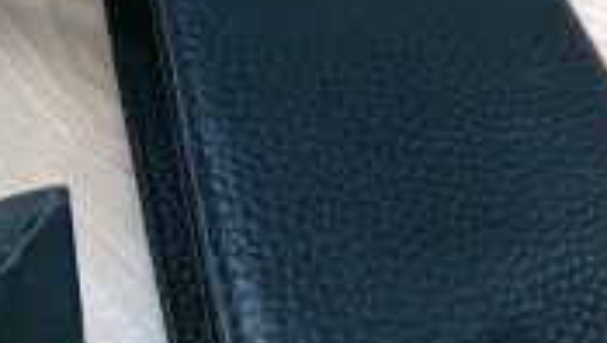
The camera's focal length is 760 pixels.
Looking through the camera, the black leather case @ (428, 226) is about 0.10 metres away.
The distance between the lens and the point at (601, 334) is 0.10 metres.
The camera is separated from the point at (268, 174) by 0.10 metres.
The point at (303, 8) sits 0.12 metres from the camera.
